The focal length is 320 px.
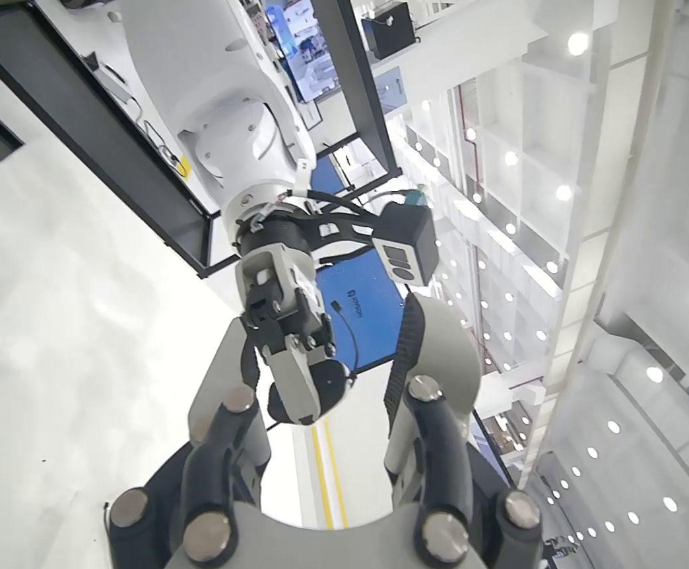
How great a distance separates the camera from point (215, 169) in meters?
0.285

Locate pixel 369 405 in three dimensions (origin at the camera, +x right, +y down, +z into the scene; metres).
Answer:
(0.153, 0.794, 2.006)

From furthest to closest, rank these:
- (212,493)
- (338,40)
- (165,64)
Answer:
1. (338,40)
2. (165,64)
3. (212,493)

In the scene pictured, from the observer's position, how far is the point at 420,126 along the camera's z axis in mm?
5264

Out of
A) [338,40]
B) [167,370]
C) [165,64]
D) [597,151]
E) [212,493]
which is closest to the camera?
[212,493]

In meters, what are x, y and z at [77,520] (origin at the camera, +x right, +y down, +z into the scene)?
(-0.212, 0.187, 0.228)

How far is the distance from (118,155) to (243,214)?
80.4cm

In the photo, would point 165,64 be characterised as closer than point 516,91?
Yes

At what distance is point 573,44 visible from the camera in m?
2.524

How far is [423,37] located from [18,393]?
308.2 centimetres

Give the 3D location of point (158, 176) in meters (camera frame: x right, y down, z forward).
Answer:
(-0.566, -0.318, 0.967)

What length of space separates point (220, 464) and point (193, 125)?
30.0cm

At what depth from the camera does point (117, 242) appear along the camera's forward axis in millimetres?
414

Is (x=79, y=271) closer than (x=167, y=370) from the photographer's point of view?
Yes

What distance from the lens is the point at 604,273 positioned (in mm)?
3269

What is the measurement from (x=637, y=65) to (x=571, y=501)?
20.728ft

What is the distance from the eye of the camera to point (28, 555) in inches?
7.38

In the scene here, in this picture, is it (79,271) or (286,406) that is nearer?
(286,406)

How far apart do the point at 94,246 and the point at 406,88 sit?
287.0 cm

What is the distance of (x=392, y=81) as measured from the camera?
8.571 ft

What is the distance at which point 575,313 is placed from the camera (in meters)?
3.661

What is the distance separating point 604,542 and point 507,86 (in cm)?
675.6

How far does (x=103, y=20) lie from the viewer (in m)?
1.653
